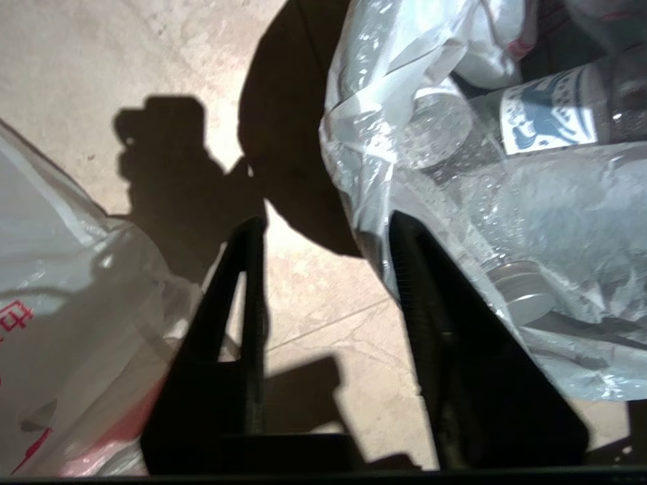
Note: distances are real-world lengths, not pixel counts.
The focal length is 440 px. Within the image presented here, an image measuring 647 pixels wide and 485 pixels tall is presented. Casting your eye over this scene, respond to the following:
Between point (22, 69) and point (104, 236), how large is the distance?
0.165 meters

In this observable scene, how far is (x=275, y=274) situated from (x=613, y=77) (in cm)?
30.8

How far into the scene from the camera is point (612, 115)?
0.256m

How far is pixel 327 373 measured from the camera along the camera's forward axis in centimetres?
48.5

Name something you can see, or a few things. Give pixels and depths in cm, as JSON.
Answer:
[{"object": "labelled bottle", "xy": [550, 108], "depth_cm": 27.2}]

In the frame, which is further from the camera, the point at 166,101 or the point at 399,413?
the point at 399,413

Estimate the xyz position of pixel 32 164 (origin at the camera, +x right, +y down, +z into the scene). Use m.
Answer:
(-0.226, -0.061, 0.323)

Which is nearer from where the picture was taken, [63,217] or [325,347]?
[63,217]

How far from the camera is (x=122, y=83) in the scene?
1.231ft

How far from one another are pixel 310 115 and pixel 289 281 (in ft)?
0.544

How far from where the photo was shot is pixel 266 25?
0.394 m

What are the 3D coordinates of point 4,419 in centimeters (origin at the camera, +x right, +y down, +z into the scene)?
(-23.4, 13.0, 30.1)

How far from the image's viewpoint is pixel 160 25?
0.373 metres

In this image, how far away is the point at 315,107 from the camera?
42.1 centimetres

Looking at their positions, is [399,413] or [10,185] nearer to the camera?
[10,185]

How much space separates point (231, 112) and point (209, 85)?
30 millimetres

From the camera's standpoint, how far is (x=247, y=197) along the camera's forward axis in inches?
16.65

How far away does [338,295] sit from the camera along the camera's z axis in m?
0.467
